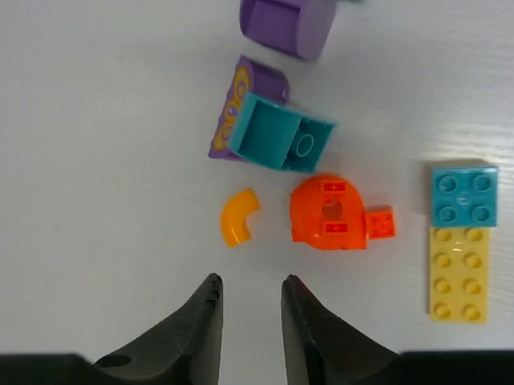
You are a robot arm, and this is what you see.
**In a NumPy image array indexed as img[row, col] with row 0 at the top, is the row index of the purple cylinder at (x=286, y=15) smaller than that of the teal brick at (x=278, y=138)?**
yes

**Would the centre of the photo get closer to the yellow plate at (x=459, y=272) if the yellow plate at (x=459, y=272) were nudged slightly leftward?**
yes

**If this photo were rotated 180 degrees, which would then sit nearer the top edge, the teal brick at (x=278, y=138) or the orange dome at (x=328, y=213)?**
the orange dome

**Which half of the picture (right or left) would you mask so that the part of the yellow plate at (x=459, y=272) stays visible?**
left

